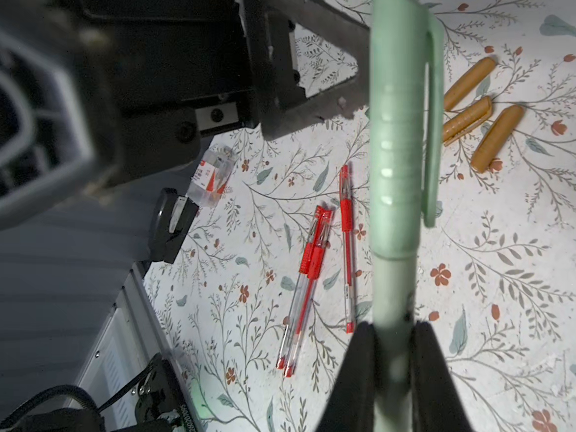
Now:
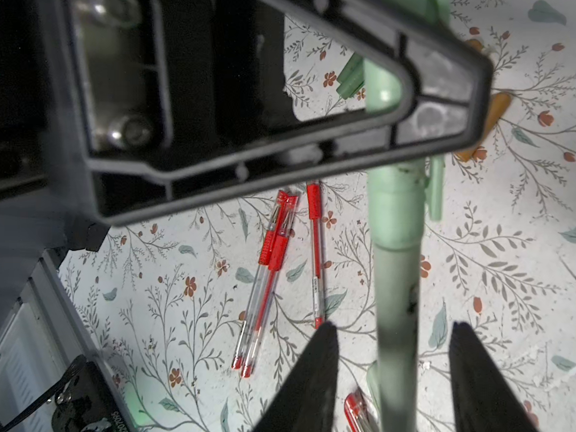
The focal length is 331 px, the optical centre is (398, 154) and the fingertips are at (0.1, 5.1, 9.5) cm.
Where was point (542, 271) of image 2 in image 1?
[559, 279]
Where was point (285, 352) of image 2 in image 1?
[321, 355]
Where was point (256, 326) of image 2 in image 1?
[297, 330]
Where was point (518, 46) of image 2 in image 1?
[530, 60]
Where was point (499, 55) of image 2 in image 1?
[512, 70]
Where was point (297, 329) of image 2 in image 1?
[332, 334]
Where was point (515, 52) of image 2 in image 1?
[528, 66]
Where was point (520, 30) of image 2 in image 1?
[532, 44]
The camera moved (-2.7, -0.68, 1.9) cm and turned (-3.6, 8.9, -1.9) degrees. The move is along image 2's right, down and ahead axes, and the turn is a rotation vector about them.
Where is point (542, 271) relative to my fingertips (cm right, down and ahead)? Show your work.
In image 1: (559, 279)
Lens distortion: small
Corrected for the turn = (559, 279) rotated by (3.6, -8.9, 1.9) degrees = (493, 253)
Disparity in x = 493 - 542 = -49 px
Pixels from centre = 493 - 398 = 95 px
Depth = (focal length × move right - pixels from centre × move ahead) / disparity = (331 × (-2.7) - 95 × 1.9) / (-49) = (-893.7 - 180.5) / (-49) = -1074.2 / (-49) = 21.9 cm
Right of the camera ≈ 9.6 cm
Down from the camera ≈ 7.2 cm
Offset = (right, down, depth) - fingertips = (9.6, 7.2, 21.9) - (0.1, 5.1, 9.5) = (9.5, 2.1, 12.4) cm
Is that point where the fingertips would close? no
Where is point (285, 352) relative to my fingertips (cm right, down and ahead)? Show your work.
In image 1: (321, 355)
Lens distortion: small
Corrected for the turn = (321, 355) rotated by (3.6, -8.9, 1.9) degrees = (262, 333)
Disparity in x = 262 - 285 = -23 px
Pixels from centre = 262 - 398 = -136 px
Depth = (focal length × move right - pixels from centre × move ahead) / disparity = (331 × (-2.7) - (-136) × 1.9) / (-23) = (-893.7 - (-258.4)) / (-23) = -635.3 / (-23) = 27.6 cm
Right of the camera ≈ -9.5 cm
Down from the camera ≈ 15.4 cm
Offset = (right, down, depth) - fingertips = (-9.5, 15.4, 27.6) - (0.1, 5.1, 9.5) = (-9.6, 10.3, 18.1) cm
Is that point where the fingertips would close? no
